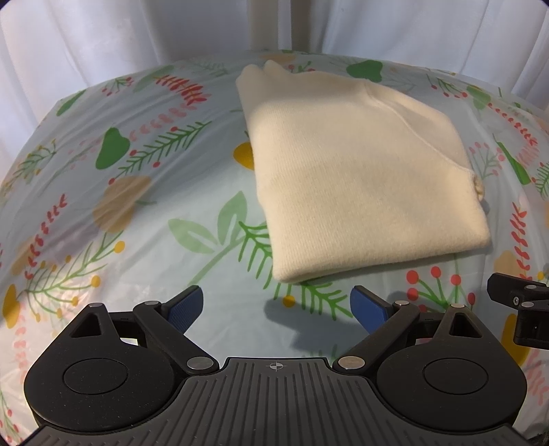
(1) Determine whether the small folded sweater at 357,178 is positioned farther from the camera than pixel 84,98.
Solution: No
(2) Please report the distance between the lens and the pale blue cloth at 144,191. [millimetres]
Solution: 252 millimetres.
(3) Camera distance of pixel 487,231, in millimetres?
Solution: That's 165 millimetres.
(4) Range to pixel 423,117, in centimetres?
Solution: Roughly 24.1 centimetres from the viewpoint.
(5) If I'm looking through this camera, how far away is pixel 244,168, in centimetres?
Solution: Maybe 25.8 centimetres.
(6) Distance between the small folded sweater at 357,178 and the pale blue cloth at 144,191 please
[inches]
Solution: Approximately 8.5 inches.
